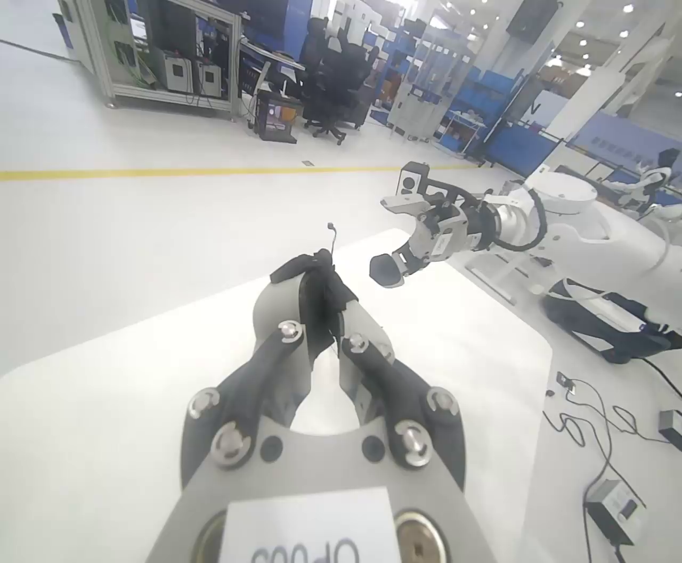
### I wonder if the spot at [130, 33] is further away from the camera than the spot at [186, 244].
yes

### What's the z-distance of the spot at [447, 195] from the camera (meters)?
0.35 meters

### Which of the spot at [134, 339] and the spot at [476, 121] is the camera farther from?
the spot at [476, 121]

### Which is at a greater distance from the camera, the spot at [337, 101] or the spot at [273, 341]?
the spot at [337, 101]

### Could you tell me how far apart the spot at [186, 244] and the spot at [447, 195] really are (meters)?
1.44 meters

